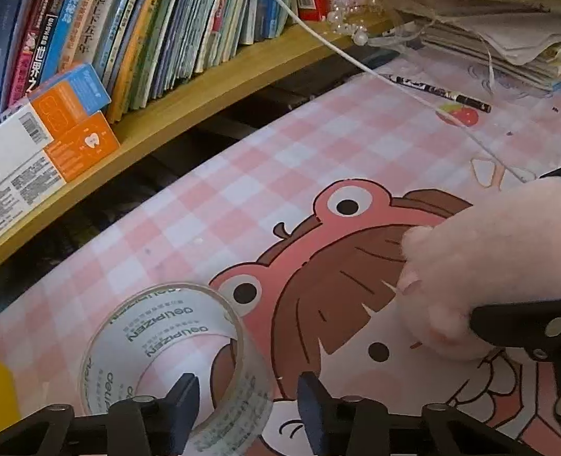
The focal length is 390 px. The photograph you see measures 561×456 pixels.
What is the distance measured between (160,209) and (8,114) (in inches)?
6.10

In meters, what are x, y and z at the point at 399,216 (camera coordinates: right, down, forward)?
(0.073, -0.008, 0.232)

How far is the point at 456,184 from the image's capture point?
0.791 ft

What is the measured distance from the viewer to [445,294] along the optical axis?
13.7 centimetres

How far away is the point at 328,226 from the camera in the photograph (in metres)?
0.239

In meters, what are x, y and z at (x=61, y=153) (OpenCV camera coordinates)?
(-0.175, -0.066, 0.278)

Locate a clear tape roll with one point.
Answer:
(175,372)

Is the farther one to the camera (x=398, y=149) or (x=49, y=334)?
(x=398, y=149)

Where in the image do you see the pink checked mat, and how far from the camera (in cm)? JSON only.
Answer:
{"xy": [250, 178], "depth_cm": 29.3}

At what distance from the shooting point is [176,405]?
0.105 metres

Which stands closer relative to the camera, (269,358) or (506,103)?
(269,358)

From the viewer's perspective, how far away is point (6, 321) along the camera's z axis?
254mm

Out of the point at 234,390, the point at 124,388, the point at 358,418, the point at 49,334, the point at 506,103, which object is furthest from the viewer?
the point at 506,103

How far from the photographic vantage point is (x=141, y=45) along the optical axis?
12.77 inches

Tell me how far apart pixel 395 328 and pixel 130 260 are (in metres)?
0.185

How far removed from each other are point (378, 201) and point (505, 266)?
12.6 cm

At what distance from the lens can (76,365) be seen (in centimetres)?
20.8

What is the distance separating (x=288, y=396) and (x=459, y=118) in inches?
10.14

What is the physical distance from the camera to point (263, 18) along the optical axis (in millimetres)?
396
